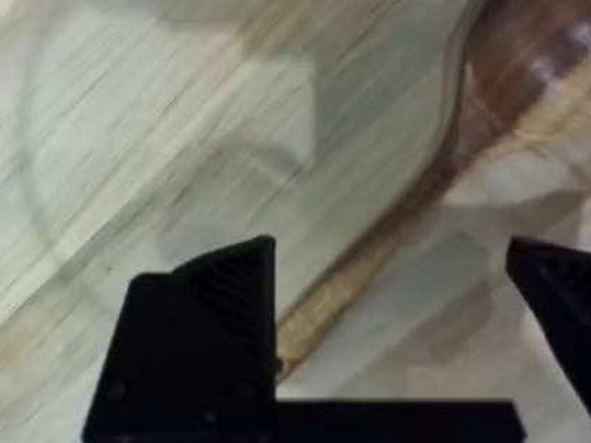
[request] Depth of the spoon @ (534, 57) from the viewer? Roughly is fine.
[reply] about 21 centimetres
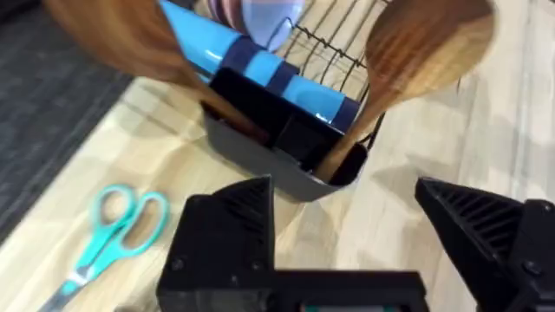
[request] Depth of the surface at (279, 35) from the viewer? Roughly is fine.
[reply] about 43 centimetres
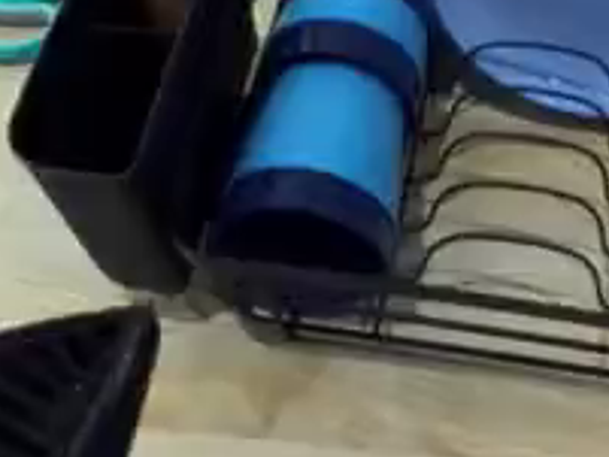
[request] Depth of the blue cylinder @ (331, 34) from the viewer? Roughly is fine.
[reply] about 48 centimetres
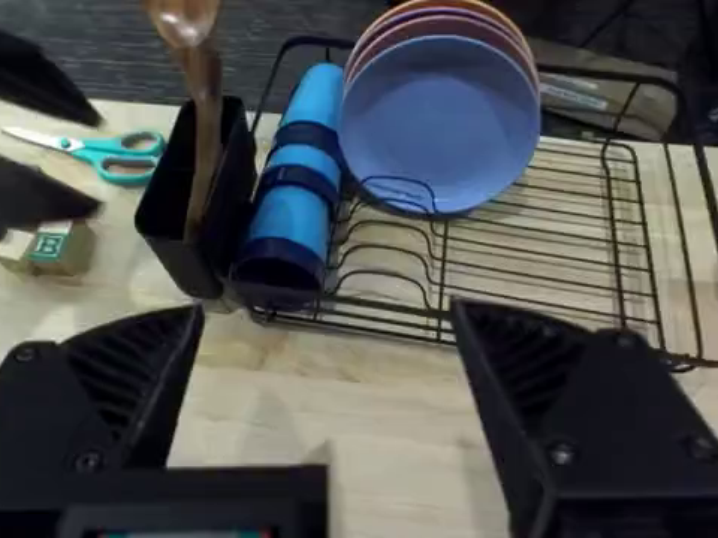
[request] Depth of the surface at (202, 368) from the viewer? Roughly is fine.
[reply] about 47 centimetres
